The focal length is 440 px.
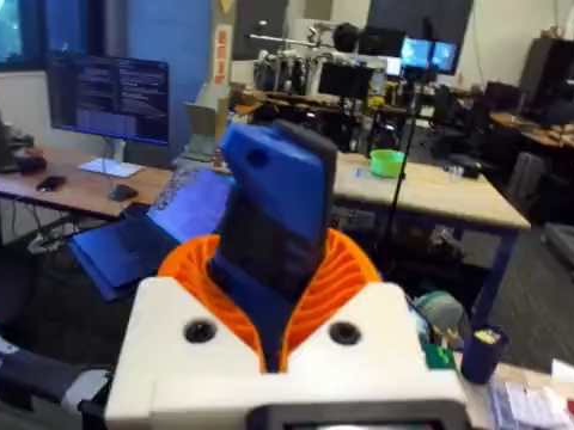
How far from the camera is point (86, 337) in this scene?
6.945ft

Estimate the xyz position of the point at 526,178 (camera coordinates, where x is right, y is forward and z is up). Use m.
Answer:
(2.413, 4.577, 0.371)

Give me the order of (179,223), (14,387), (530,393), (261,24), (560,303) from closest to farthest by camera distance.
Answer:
1. (14,387)
2. (530,393)
3. (179,223)
4. (560,303)
5. (261,24)

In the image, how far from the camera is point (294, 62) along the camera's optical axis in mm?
4768

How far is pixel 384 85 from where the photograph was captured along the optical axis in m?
5.736

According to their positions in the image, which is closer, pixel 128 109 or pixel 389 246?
pixel 128 109

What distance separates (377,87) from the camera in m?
5.693

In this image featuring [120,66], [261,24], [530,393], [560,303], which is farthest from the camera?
[261,24]

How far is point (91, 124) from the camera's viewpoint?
6.495ft

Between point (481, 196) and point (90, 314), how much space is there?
7.201ft

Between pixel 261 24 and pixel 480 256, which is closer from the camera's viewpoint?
pixel 480 256

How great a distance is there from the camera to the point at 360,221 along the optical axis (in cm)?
311.4

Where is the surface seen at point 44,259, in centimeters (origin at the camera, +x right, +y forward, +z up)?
(-155.1, 271.1, -28.8)

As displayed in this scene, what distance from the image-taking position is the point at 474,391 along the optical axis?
0.856 m

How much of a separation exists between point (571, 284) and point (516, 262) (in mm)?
366

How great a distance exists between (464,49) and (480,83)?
58.6 centimetres

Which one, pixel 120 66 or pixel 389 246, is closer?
pixel 120 66

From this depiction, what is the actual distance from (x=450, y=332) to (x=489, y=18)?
6.962 m

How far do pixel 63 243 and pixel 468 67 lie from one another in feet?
21.406

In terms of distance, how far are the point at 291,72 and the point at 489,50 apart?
12.532 feet

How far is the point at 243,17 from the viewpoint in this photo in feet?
19.847

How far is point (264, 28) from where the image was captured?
6392mm

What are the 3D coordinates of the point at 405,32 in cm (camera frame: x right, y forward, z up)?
(177.2, 663.8, 273.6)
